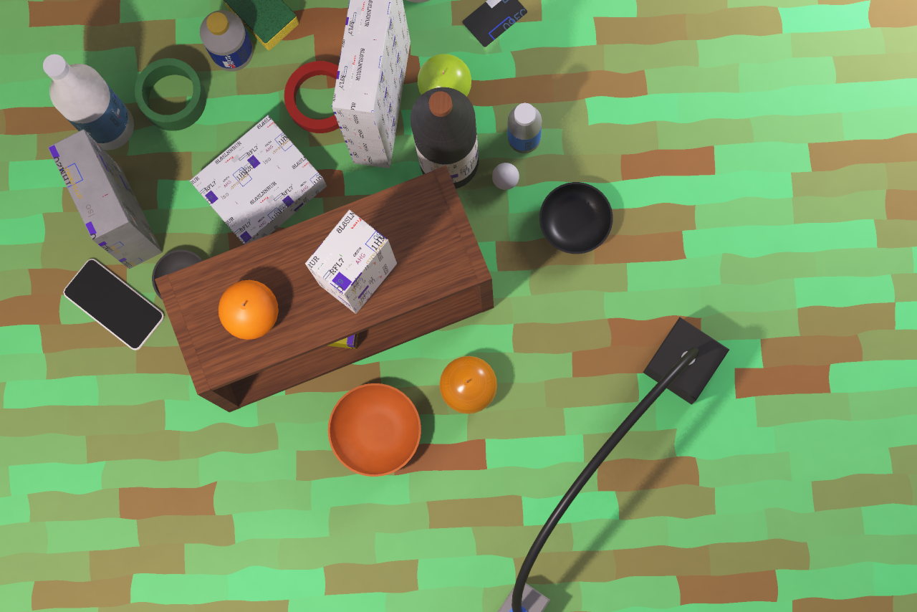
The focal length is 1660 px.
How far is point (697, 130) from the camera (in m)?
2.46
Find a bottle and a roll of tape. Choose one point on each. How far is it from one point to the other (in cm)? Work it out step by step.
Bottle: pixel (226, 40), depth ~ 239.0 cm
Roll of tape: pixel (159, 73), depth ~ 247.2 cm
Gap in the image plane ~ 11.7 cm
Depth gap = 247.2 - 239.0 = 8.2 cm
Straight-line distance = sqrt(gap in the image plane**2 + depth gap**2) = sqrt(11.7**2 + 8.2**2) = 14.3 cm
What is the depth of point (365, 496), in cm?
238.7
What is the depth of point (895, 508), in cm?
236.1
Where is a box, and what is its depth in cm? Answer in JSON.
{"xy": [372, 79], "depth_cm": 216.7}
